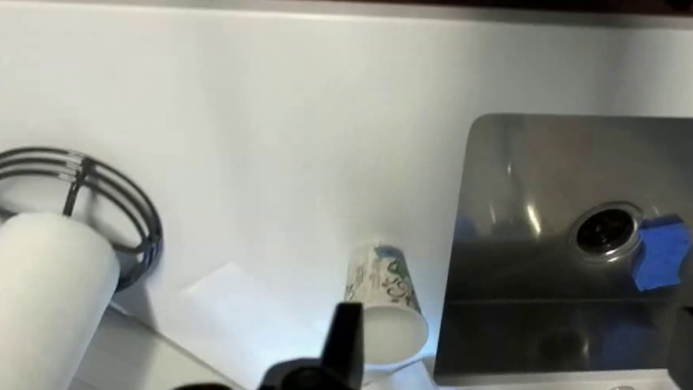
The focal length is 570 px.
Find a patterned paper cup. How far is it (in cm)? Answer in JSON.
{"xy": [382, 281], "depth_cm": 55.3}
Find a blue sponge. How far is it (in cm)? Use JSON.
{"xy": [662, 254], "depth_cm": 89.2}
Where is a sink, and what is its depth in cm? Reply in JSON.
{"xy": [521, 176], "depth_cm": 79.3}
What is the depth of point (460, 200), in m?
0.604
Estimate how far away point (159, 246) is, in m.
0.591
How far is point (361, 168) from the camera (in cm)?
55.3
